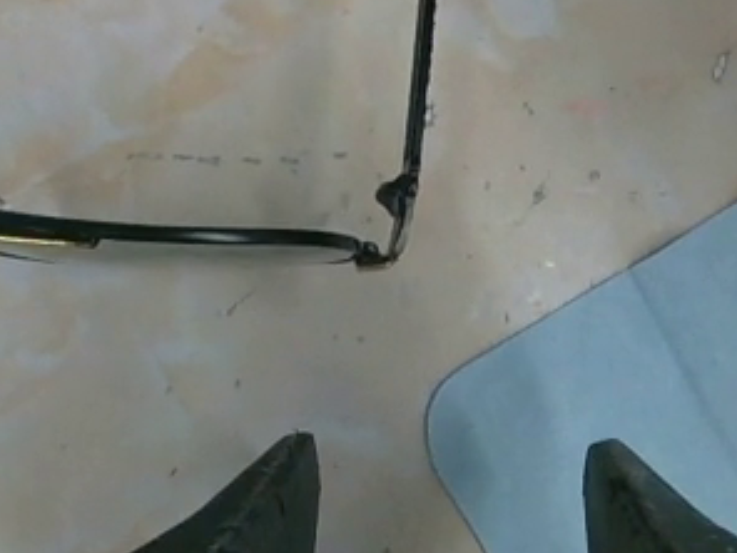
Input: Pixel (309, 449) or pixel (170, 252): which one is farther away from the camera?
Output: Pixel (170, 252)
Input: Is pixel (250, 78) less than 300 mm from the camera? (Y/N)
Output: Y
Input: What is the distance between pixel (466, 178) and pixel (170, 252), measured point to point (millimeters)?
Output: 54 mm
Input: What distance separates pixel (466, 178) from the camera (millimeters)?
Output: 179 mm
